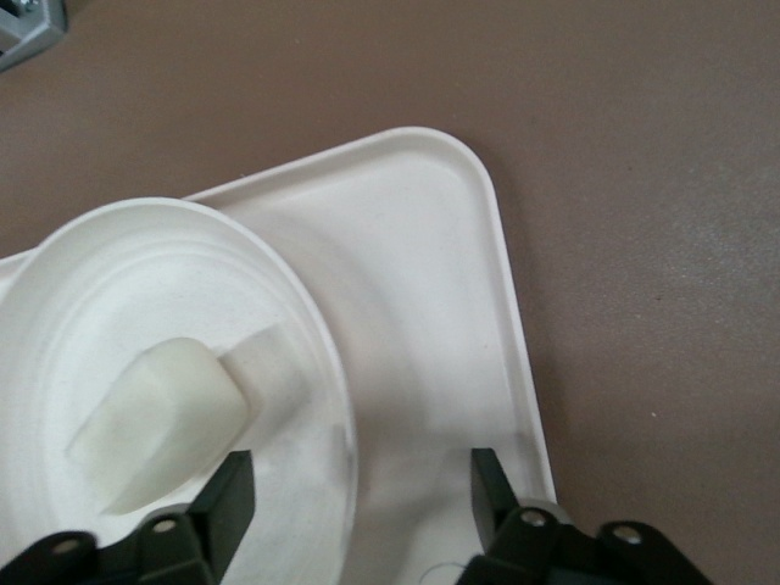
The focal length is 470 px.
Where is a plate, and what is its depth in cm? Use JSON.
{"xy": [139, 273], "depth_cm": 20.4}
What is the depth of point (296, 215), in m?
0.191
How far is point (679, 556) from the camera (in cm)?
9.4
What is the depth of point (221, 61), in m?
0.214
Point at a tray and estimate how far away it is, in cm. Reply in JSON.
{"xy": [383, 219], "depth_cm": 18.0}
